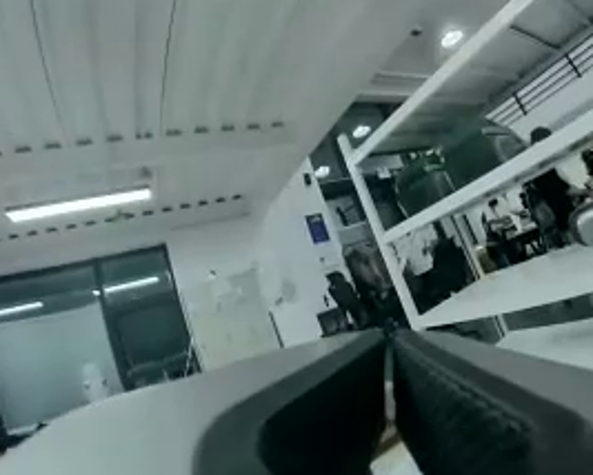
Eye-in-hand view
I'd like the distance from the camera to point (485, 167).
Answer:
1.18 m.
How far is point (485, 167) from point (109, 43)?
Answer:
2.25 m.
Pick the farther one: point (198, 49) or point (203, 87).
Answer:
Point (203, 87).
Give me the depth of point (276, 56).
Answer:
2.39 m.
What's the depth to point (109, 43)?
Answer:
1.82 m.
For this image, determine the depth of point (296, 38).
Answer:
2.23 m.
